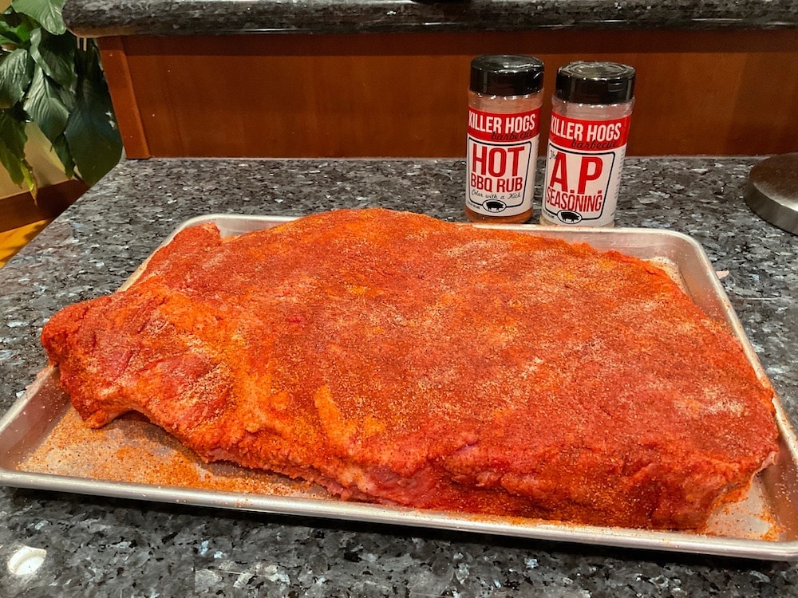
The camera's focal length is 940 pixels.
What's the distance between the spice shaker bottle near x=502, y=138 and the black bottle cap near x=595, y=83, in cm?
about 10.4 centimetres
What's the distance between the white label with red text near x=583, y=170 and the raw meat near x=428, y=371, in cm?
about 30.4 centimetres
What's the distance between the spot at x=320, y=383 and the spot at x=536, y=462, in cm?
about 16.1 centimetres
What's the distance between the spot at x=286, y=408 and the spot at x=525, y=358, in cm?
about 17.4 centimetres
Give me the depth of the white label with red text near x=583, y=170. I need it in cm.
about 87.0 centimetres
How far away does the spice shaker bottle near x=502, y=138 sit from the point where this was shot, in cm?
about 87.6 centimetres
